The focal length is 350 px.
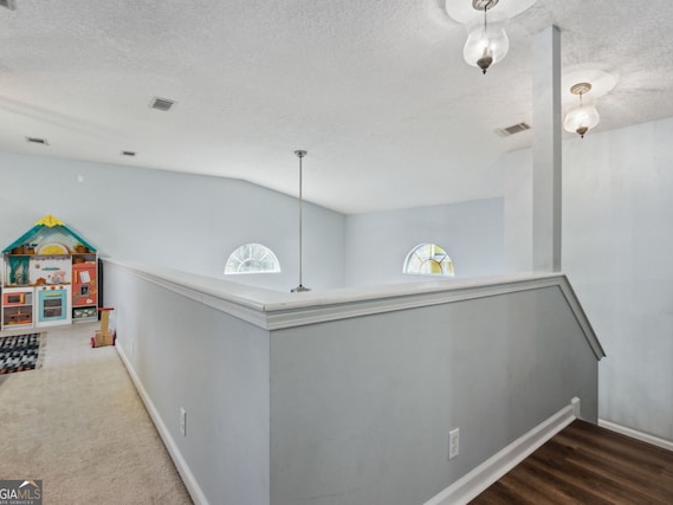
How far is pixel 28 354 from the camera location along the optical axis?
12.5 ft

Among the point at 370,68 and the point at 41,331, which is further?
the point at 41,331

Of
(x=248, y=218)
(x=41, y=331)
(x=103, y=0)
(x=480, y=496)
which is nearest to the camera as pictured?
(x=480, y=496)

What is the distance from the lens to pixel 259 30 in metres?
2.32

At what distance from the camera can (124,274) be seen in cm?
358

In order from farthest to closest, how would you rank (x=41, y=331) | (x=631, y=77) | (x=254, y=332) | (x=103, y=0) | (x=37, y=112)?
(x=41, y=331)
(x=37, y=112)
(x=631, y=77)
(x=103, y=0)
(x=254, y=332)

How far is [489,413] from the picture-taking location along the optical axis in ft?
5.45

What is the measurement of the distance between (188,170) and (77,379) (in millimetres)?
4098

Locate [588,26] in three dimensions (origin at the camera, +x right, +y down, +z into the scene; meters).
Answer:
(1.54, -1.38, 2.09)

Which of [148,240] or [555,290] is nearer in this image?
[555,290]

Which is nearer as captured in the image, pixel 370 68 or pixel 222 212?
pixel 370 68

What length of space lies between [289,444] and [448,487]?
876mm

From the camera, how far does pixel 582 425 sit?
7.10ft

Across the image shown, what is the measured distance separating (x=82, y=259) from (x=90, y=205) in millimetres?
874

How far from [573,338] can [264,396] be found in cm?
217

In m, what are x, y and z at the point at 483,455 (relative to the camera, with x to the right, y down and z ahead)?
(0.70, 0.97, 1.63)

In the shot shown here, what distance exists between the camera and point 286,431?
1032mm

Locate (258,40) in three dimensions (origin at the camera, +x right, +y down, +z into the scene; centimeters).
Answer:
(-54, -148, 244)

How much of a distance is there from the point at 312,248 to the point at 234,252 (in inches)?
73.6

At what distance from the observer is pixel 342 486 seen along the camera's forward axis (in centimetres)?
115

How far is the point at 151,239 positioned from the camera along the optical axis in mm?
6110

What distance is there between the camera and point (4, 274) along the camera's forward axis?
5.01 meters

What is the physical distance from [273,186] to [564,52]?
5.51 metres
